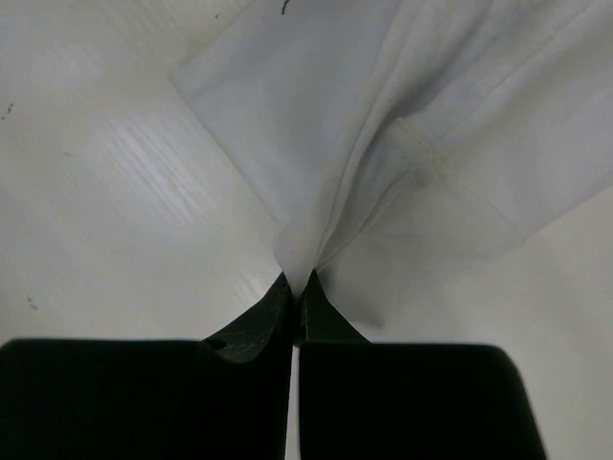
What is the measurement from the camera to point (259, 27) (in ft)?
0.610

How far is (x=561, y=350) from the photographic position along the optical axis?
9.61 inches

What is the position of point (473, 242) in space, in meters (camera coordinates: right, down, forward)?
(0.091, 0.009, 0.216)

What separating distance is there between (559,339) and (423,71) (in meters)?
0.192

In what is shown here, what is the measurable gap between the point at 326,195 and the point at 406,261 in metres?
0.065

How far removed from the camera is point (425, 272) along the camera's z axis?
0.227 m

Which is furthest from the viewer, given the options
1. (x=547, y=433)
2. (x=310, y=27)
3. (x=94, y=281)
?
(x=547, y=433)

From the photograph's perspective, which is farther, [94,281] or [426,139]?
[94,281]

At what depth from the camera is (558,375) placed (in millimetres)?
250

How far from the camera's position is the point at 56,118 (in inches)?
8.00

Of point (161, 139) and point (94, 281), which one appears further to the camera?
point (94, 281)

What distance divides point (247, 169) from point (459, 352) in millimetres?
189

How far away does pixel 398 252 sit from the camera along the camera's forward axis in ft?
0.713

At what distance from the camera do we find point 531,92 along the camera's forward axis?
0.188m

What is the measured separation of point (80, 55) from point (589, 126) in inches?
10.57

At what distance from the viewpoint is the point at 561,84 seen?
0.620 ft

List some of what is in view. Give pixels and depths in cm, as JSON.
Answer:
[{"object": "clothing", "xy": [383, 125], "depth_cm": 19.2}]

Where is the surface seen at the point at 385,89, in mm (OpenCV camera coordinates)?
(35, -68, 187)
